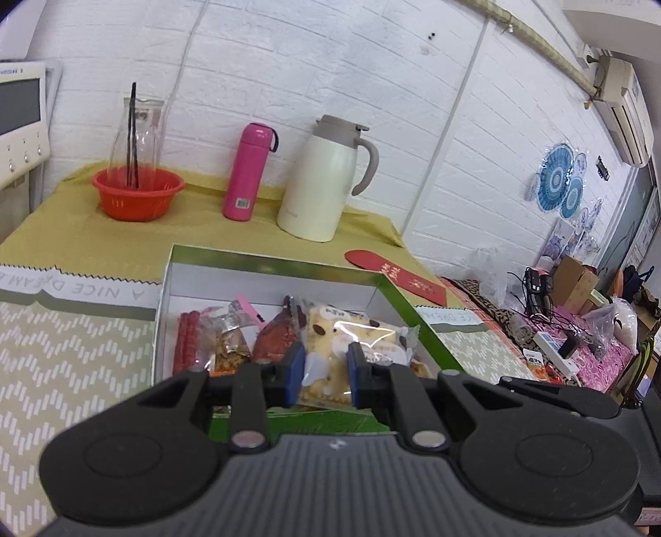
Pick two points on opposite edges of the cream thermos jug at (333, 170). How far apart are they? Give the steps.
Physical span ≈ 26.5 cm
Endpoints: (300, 238), (357, 123)
Span in pixels = √((357 - 300)² + (238 - 123)²) = 128 px
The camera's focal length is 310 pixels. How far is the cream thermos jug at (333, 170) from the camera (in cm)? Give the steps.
Distance = focal length × physical span / span in pixels = 310 × 26.5 / 128 = 64.2 cm
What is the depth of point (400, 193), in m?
0.81
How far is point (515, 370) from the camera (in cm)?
45.8
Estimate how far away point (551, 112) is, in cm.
84.4
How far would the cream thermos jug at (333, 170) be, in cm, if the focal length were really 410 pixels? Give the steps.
Distance = focal length × physical span / span in pixels = 410 × 26.5 / 128 = 84.9 cm
